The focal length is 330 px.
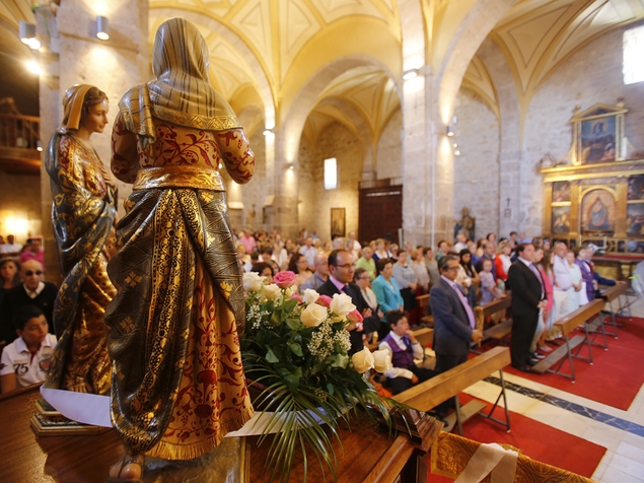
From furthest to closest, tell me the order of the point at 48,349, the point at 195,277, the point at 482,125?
the point at 482,125 > the point at 48,349 > the point at 195,277

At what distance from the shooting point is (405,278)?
629 centimetres

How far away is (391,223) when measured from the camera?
1701 cm

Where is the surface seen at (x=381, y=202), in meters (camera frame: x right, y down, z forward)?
(3.20, -2.09, 17.48)

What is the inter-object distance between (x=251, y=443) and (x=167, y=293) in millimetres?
808

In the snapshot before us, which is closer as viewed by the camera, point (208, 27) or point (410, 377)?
point (410, 377)

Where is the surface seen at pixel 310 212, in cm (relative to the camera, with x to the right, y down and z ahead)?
(-73, -188, 2133)

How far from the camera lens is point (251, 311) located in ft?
5.85

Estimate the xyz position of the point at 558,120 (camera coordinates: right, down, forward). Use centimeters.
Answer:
(868, -445, 1202)

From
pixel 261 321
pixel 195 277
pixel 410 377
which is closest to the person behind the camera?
pixel 195 277

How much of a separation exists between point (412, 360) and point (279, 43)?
11831mm

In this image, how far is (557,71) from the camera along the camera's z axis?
12010mm

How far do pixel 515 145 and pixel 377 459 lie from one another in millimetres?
14360

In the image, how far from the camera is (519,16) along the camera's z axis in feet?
34.3

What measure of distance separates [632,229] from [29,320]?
14.6m

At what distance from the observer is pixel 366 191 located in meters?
18.2

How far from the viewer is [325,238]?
21.3 m

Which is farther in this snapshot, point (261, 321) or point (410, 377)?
point (410, 377)

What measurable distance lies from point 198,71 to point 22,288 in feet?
10.3

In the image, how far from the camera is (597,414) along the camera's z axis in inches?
147

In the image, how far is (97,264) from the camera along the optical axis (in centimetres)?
183

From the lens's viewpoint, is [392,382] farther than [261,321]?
Yes

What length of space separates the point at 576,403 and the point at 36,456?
511 centimetres
